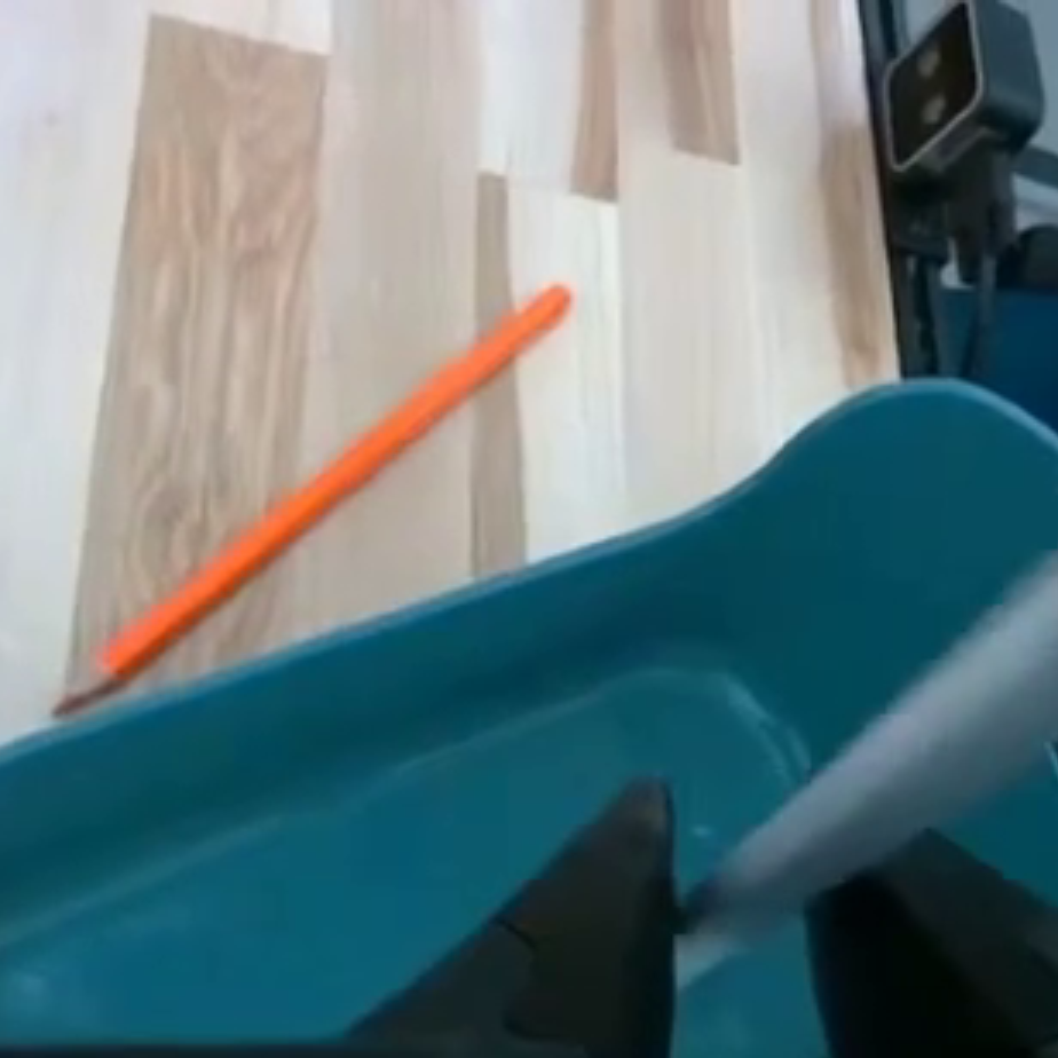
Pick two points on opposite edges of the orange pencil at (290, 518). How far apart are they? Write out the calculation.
True size ≈ 17.7 cm
Edges: (56, 712), (565, 292)
Apparent size = √((565 - 56)² + (712 - 292)²) = 660 px
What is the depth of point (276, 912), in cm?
25.2
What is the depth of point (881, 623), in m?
0.26
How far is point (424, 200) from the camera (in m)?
0.32
